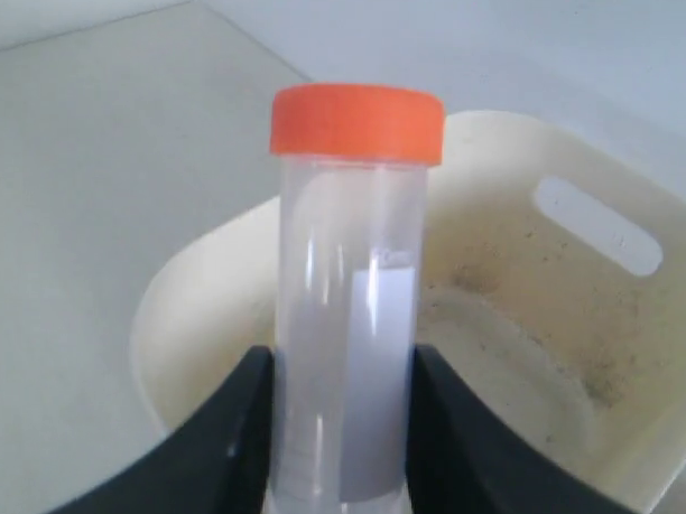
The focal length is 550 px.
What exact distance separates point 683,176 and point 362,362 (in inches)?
12.70

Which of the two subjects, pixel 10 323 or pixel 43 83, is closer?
pixel 10 323

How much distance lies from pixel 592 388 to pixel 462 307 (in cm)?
9.5

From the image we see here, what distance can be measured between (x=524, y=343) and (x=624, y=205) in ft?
0.390

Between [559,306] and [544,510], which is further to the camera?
[559,306]

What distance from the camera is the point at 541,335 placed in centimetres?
37.1

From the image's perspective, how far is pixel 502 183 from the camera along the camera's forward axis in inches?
13.26

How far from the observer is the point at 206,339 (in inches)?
10.20

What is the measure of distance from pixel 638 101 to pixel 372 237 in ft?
1.030

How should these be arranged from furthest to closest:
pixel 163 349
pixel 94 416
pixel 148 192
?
pixel 148 192 → pixel 94 416 → pixel 163 349

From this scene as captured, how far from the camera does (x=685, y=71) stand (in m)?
0.309

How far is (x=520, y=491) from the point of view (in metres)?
0.067

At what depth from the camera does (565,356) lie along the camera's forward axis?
0.361 meters

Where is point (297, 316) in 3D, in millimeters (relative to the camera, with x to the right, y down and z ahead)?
(-8, 10, 98)

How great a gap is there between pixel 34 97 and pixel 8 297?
10.10 inches

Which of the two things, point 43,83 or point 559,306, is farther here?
point 43,83

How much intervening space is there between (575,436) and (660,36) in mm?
234

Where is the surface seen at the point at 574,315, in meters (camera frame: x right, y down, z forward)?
(0.146, 0.037, 0.352)

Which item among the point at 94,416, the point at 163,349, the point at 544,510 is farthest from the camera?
the point at 94,416

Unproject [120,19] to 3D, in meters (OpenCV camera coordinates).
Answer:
(-0.268, -0.286, 0.662)

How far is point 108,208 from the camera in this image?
1.453ft

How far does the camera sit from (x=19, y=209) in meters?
0.437

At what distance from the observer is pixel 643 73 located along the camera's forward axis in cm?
32.7
